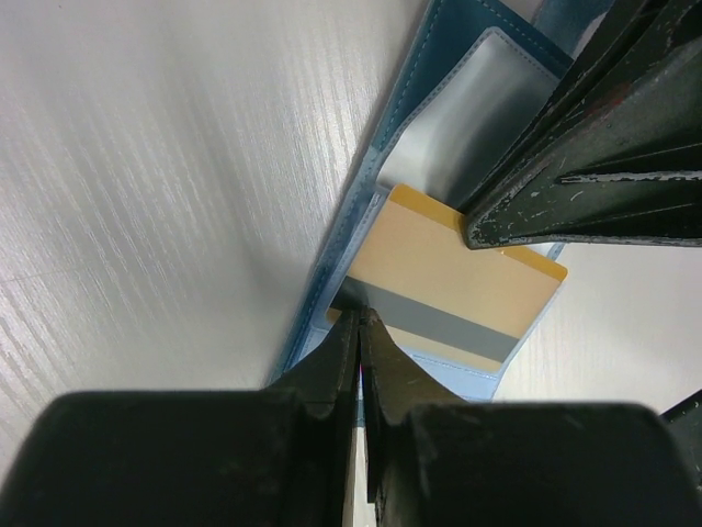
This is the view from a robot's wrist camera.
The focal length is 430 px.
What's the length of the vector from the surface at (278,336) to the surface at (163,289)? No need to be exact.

4 centimeters

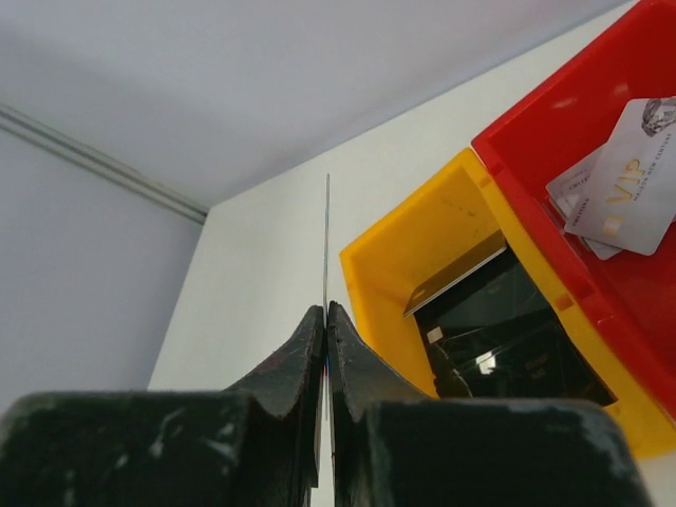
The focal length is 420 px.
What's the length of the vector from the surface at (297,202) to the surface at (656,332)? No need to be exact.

43 centimeters

